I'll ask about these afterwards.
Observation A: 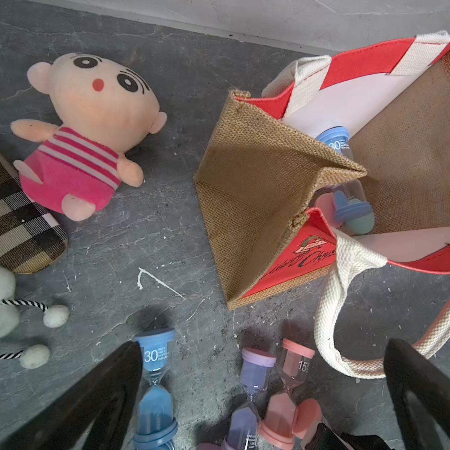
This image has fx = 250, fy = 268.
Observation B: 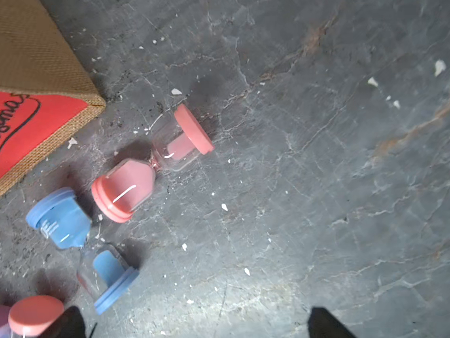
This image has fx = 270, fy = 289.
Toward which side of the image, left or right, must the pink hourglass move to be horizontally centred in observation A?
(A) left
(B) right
A
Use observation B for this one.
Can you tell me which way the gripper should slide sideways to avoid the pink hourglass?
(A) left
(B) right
B
